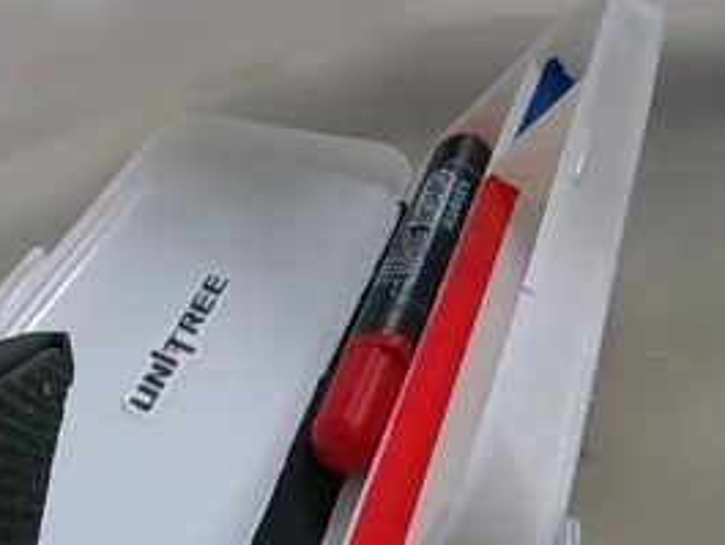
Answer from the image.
depth from camera for pixel (280, 390)
Give it in cm. A rough figure will do. Say it as you would aloud.
Answer:
Twenty-six centimetres
I need to know which is nearer the camera, pixel (149, 187) or the red marker at (395, 299).
Answer:
The red marker at (395, 299)
how far apart the red marker at (395, 299) and pixel (195, 250)
Give it in cm. A rough figure will do. Say it as you would aloud.
Answer:
Nine centimetres
What's the distance from my viewpoint to pixel (97, 253) (cm)? A rough figure will do. Say it as you would aloud.
Answer:
Thirty-two centimetres
What depth does the camera see pixel (406, 469) at (cm)? A rough figure will do. Say it as you would aloud.
Answer:
Twenty-one centimetres
